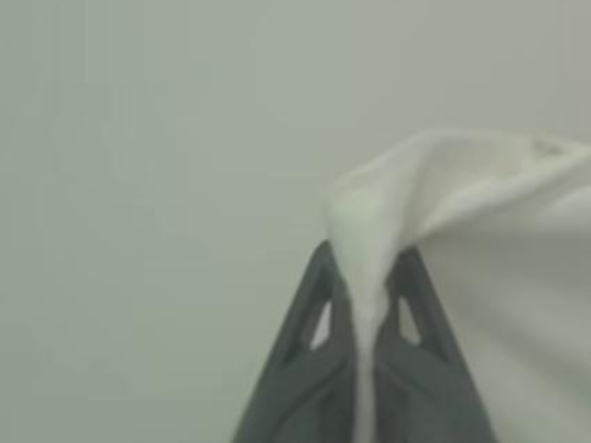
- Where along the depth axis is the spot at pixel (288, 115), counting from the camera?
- Somewhere near 248 millimetres.
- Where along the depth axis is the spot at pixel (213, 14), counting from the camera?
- Somewhere near 249 millimetres.
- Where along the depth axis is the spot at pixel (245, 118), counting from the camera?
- Somewhere near 251 millimetres.
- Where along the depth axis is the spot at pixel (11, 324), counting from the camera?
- Somewhere near 277 millimetres.
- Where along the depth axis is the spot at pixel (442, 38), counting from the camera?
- Somewhere near 239 millimetres.
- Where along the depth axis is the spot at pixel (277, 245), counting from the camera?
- Somewhere near 258 millimetres.
